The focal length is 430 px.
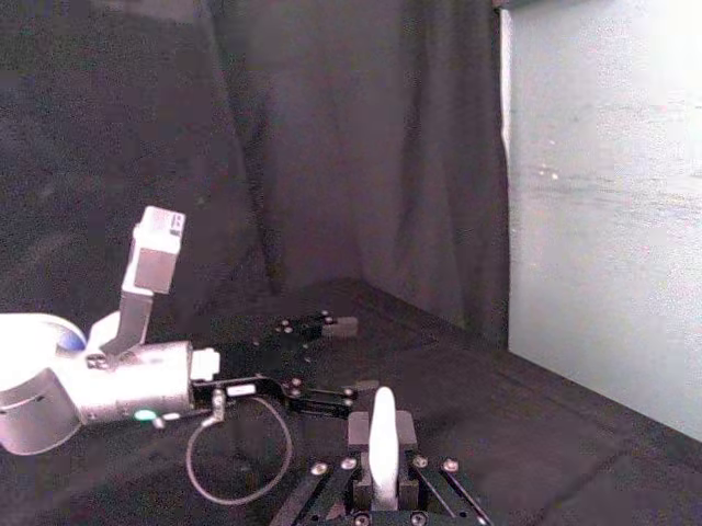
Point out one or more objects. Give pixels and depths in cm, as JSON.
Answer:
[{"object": "handle", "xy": [383, 437], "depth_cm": 13.6}]

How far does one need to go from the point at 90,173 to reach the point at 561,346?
0.886 metres

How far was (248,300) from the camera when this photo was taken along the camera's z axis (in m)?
0.830

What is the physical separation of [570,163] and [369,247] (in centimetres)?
39.7

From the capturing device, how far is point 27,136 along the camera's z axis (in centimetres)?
60.9

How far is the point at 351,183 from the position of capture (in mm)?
832

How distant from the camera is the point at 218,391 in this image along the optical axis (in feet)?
1.139

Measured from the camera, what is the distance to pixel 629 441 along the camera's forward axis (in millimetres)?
396

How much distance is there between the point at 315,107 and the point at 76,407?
600 millimetres

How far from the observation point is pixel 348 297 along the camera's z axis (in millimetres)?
805

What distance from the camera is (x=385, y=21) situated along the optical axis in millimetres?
743

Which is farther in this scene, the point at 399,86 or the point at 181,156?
the point at 399,86

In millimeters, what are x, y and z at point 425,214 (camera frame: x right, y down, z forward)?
(151, -101, 875)

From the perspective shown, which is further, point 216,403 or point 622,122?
point 622,122

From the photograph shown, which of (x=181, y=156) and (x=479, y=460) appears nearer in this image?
(x=479, y=460)

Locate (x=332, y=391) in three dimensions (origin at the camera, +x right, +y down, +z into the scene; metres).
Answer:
(-0.014, 0.103, 0.349)

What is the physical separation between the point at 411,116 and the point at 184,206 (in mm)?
441

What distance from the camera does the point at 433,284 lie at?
0.922 metres
